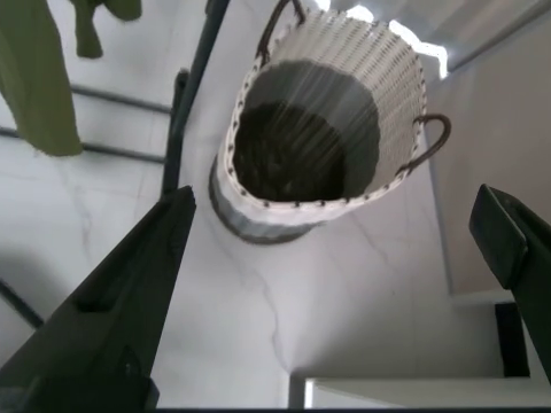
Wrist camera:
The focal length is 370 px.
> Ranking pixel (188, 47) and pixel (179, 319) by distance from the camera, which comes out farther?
pixel (188, 47)
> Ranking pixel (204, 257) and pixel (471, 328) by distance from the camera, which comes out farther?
pixel (471, 328)
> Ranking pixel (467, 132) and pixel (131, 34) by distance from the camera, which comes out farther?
pixel (467, 132)
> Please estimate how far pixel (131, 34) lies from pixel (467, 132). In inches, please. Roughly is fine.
42
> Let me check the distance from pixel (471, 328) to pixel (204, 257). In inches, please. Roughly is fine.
35
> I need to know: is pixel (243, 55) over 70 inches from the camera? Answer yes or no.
no
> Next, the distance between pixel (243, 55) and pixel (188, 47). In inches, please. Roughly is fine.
6
